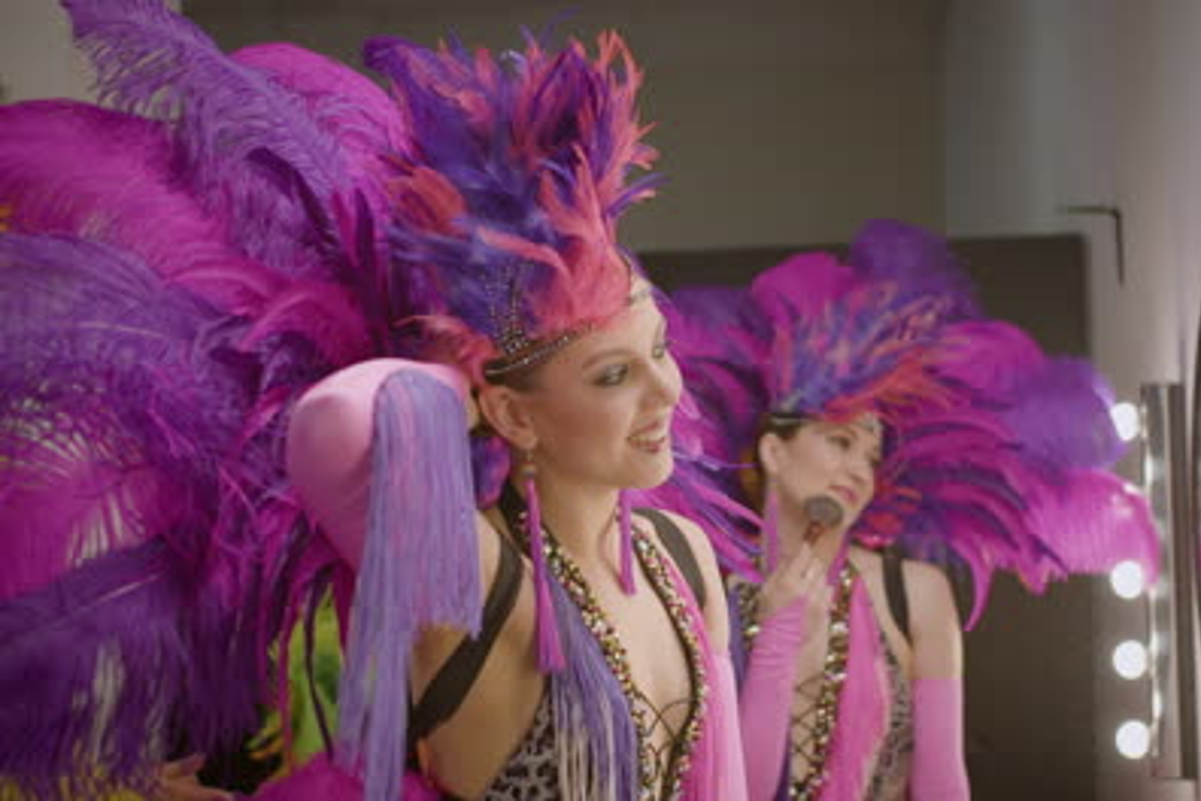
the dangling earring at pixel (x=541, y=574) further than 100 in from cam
No
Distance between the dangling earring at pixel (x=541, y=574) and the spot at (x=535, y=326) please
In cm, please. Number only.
14.1
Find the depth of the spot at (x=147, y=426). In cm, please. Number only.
155.6
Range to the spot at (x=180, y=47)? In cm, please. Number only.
157.1
